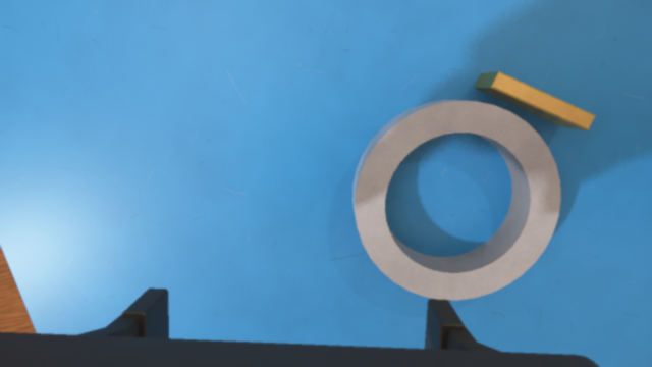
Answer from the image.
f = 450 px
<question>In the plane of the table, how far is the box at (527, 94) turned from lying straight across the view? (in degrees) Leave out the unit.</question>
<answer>23</answer>
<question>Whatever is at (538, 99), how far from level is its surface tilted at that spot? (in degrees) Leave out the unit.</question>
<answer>1</answer>
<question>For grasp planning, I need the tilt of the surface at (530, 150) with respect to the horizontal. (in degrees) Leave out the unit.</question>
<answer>0</answer>
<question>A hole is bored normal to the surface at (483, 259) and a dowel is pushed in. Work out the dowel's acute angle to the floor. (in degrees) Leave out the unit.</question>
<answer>0</answer>
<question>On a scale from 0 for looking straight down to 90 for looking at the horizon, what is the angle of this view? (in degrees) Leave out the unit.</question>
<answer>12</answer>
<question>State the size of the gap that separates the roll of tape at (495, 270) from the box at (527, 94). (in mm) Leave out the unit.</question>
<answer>6</answer>
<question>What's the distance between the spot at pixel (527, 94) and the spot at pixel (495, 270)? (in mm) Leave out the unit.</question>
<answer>94</answer>
